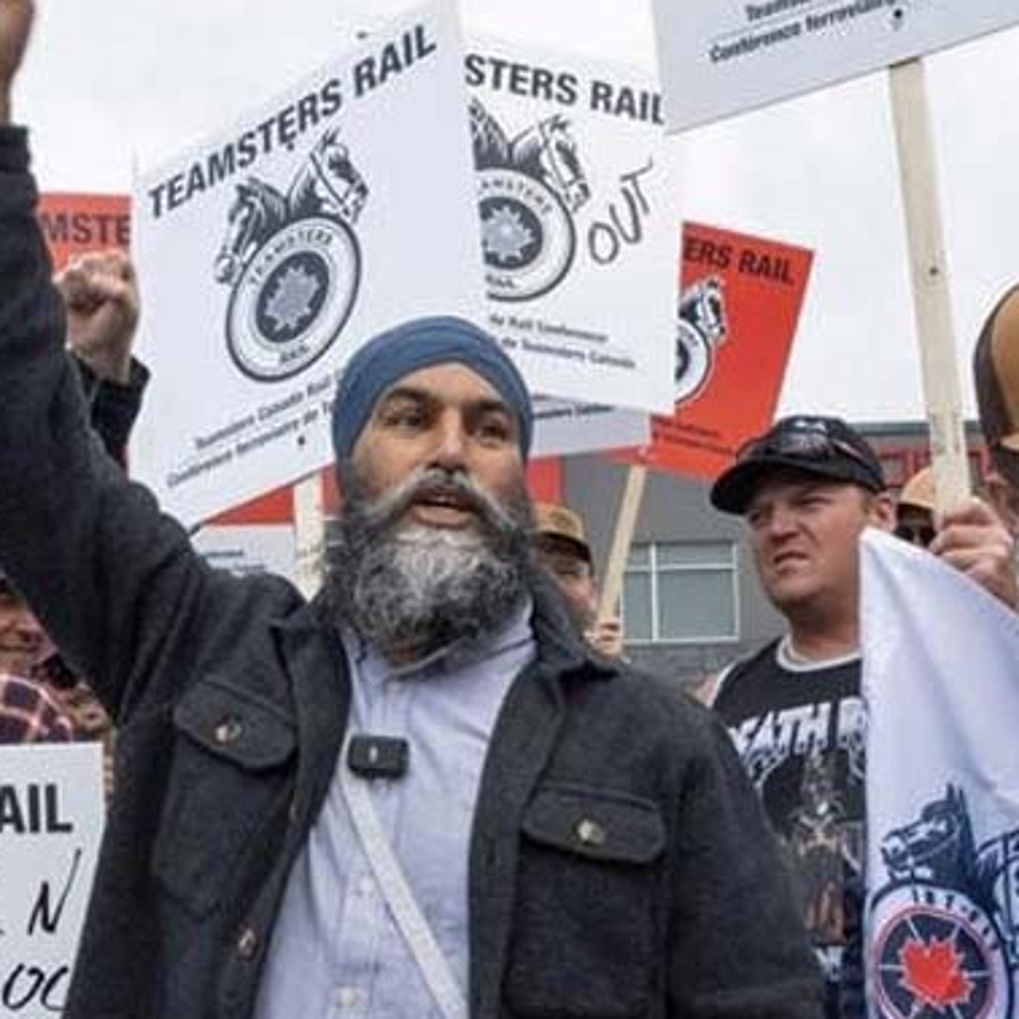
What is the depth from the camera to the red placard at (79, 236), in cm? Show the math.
Opposite edges: (40, 223), (130, 223)
True size across the line of sight: about 29.4 cm
Size in pixels = 130 - 40 = 90 px
Focal length: about 1880 px
Depth = focal length * true size / size in pixels = 1880 * 29.4 / 90 = 614.1 cm
